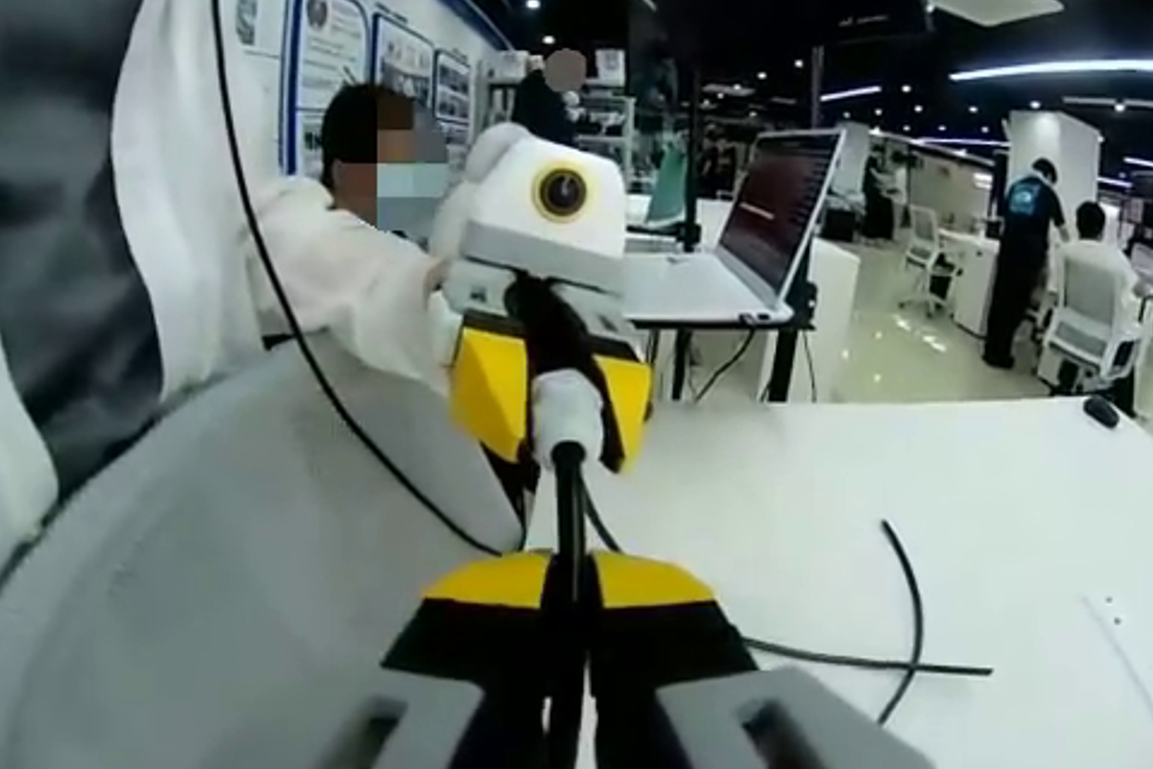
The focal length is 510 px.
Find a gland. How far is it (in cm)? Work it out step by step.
Pixel: (558, 409)
Endpoints: (533, 422), (602, 416)
Span in the image = √((602 - 533)² + (422 - 416)²) = 69 px
Physical span ≈ 1.9 cm
Distance from the camera = focal length · physical span / span in the image = 510 · 1.9 / 69 = 14.0 cm
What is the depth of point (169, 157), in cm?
17.3
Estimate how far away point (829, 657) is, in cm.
28.7
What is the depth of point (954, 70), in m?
3.528
